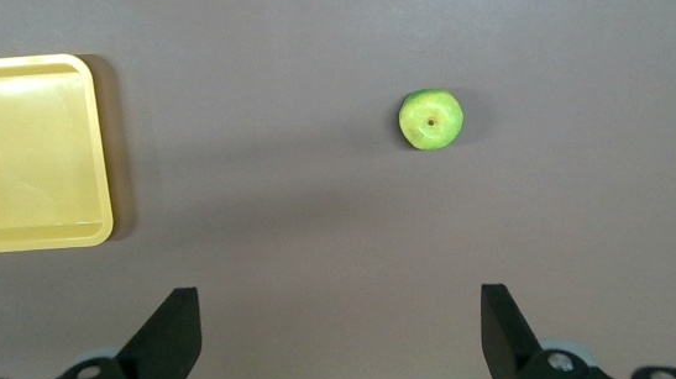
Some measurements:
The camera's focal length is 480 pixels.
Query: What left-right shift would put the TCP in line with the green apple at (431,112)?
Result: Right: 88 mm.
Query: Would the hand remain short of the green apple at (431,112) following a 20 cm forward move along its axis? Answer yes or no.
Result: Yes.
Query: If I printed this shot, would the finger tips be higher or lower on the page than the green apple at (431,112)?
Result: Lower.
